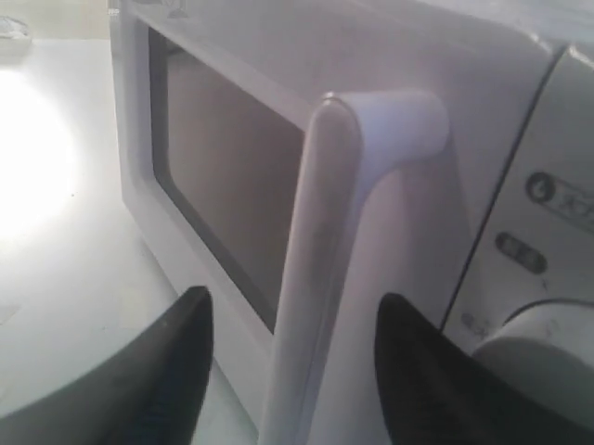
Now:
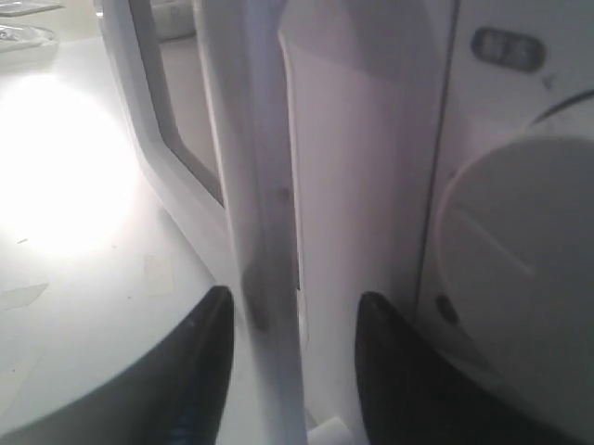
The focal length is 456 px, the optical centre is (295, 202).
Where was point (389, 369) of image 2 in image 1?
on the gripper
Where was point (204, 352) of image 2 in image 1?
on the gripper
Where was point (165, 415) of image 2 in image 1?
on the gripper
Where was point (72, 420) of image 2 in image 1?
on the gripper
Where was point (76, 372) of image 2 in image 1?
[36, 389]
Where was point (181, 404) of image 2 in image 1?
on the gripper
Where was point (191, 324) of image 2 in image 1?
on the gripper
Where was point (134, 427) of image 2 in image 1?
on the gripper
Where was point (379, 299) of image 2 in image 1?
on the gripper
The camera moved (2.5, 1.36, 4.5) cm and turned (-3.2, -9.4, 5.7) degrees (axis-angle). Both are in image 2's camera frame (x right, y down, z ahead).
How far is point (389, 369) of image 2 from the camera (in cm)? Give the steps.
Same point in image 1: it moves with the camera, so can't triangulate
Estimated depth: about 8.8 cm
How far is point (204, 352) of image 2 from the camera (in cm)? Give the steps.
Same point in image 1: it moves with the camera, so can't triangulate
Estimated depth: about 8.6 cm
